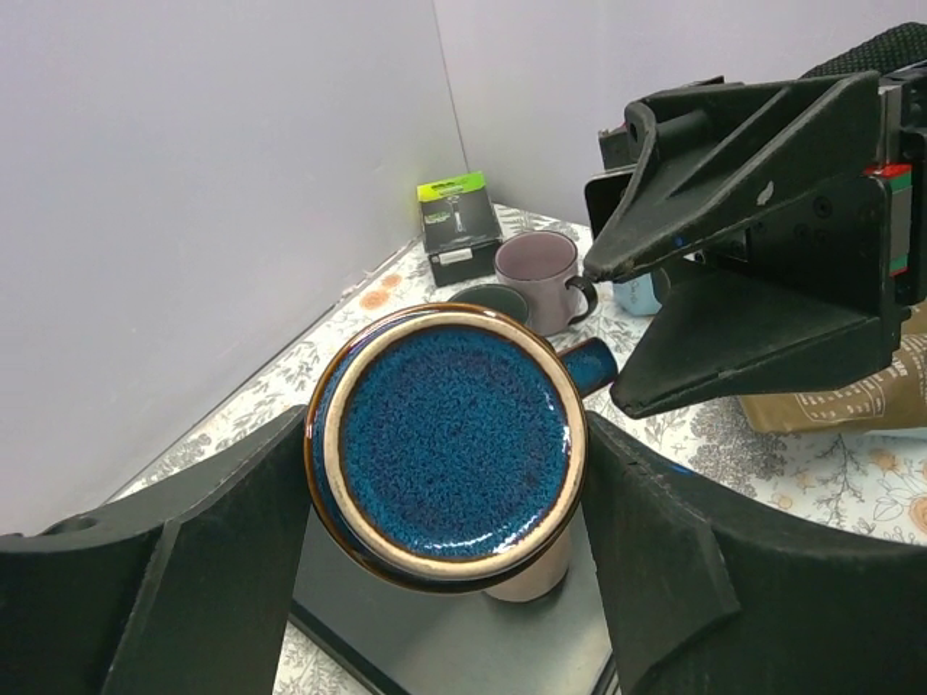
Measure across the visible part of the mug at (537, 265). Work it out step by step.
Physical size ~ 11.5 cm
Edge pixels: (521, 233), (567, 325)
Apparent size = sqrt((567 - 521)**2 + (325 - 233)**2) = 103 px
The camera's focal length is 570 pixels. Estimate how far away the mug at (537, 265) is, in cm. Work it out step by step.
Distance from the camera = focal length * physical size / apparent size = 570 * 11.5 / 103 = 63.6 cm
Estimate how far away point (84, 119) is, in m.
0.50
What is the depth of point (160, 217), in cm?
57.5
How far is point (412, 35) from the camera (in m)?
0.74
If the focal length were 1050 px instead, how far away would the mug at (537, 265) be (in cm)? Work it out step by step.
Distance from the camera = focal length * physical size / apparent size = 1050 * 11.5 / 103 = 117.2 cm
